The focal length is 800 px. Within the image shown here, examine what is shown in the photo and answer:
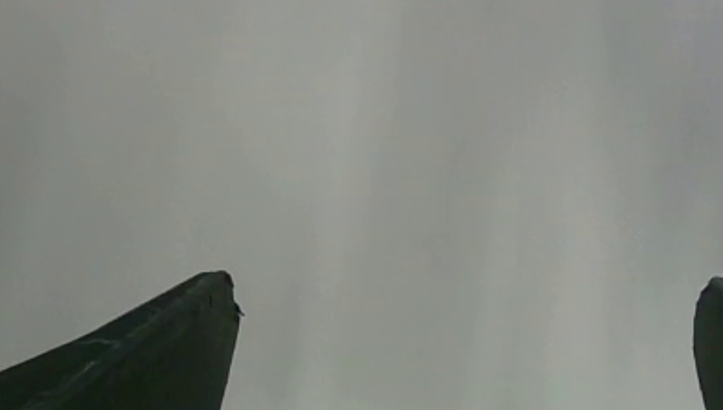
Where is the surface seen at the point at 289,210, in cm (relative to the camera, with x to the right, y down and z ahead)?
(-3.0, 0.2, 35.5)

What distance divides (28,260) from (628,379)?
0.956 ft

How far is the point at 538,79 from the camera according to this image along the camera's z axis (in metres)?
0.434

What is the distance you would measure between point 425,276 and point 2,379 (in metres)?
0.284

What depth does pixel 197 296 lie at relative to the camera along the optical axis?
0.137 metres

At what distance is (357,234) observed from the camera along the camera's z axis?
0.366m

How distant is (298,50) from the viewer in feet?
1.233

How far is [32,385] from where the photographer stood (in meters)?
0.098

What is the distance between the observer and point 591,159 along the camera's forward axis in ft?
1.430

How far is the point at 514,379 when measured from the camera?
382 millimetres

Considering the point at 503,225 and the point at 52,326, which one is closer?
the point at 52,326

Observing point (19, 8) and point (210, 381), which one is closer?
point (210, 381)

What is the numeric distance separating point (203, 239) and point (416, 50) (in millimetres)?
147

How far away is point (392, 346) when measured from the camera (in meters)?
0.359

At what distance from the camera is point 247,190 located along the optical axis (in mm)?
349

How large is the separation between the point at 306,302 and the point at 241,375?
0.041 meters

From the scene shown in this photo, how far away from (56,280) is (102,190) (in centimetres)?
3.9

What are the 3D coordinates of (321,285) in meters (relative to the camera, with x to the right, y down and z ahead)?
(-0.016, 0.035, 0.352)

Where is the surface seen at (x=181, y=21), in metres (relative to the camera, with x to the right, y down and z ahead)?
(-0.077, -0.080, 0.355)

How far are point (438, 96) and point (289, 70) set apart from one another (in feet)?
0.258

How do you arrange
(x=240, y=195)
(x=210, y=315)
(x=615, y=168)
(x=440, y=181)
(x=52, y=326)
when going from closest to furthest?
(x=210, y=315) < (x=52, y=326) < (x=240, y=195) < (x=440, y=181) < (x=615, y=168)

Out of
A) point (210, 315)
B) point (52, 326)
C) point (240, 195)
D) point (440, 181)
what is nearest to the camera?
point (210, 315)

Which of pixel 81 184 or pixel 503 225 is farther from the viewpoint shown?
pixel 503 225
